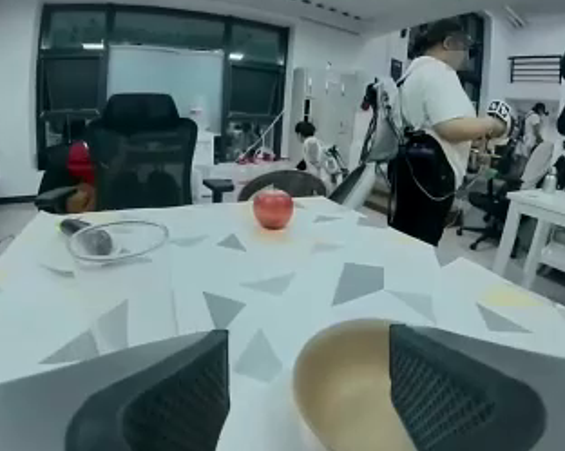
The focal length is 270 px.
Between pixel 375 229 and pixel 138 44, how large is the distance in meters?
4.147

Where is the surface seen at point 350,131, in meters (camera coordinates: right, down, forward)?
(1.026, -1.436, 3.911)

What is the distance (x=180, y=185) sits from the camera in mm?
1239

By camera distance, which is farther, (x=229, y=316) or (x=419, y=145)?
(x=419, y=145)

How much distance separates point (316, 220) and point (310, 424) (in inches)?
18.99

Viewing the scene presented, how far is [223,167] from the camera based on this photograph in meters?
3.701

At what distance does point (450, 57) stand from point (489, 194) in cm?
194.5

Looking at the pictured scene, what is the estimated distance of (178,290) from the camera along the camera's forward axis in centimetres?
32.3

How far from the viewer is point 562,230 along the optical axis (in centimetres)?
183.5

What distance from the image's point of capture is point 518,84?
5784 millimetres

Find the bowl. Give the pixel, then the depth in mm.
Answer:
(352,392), 186 mm

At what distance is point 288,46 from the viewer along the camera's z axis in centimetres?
376.7

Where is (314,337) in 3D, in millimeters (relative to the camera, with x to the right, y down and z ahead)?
(21, 79, 185)

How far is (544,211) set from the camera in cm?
84.2

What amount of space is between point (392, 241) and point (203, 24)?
4313 mm

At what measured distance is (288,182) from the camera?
5.394 feet

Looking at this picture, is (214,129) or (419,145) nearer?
(419,145)

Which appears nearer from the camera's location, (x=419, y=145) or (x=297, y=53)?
(x=419, y=145)
